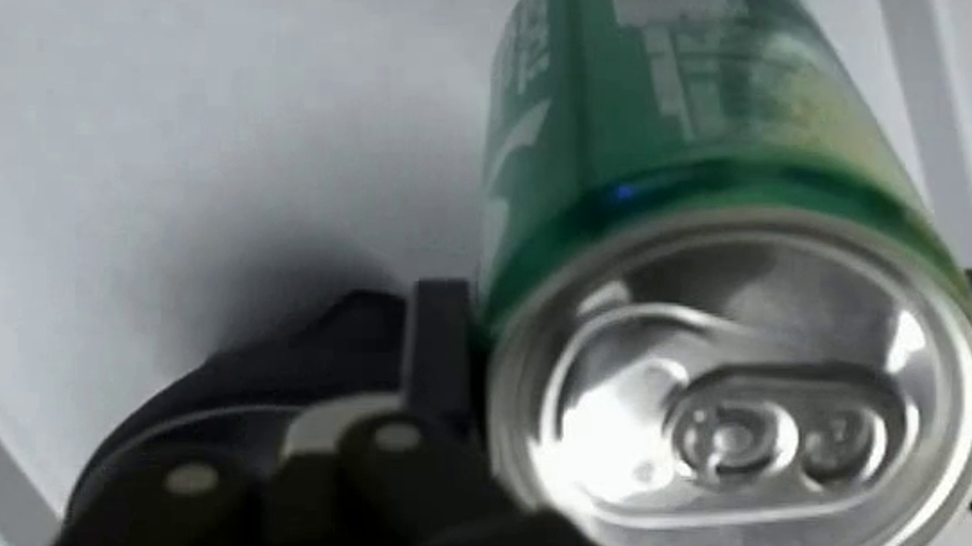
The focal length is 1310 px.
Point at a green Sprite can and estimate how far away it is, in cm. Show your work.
Position in the image: (738, 364)
Edges: (487, 400), (899, 165)
Size in the image = √((899 - 487)² + (400 - 165)²) = 474 px
True size ≈ 5.2 cm
Distance from the camera = focal length · true size / size in the image = 1310 · 5.2 / 474 = 14.4 cm
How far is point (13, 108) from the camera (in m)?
0.321
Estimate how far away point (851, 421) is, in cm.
13.9
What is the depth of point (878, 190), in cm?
13.7
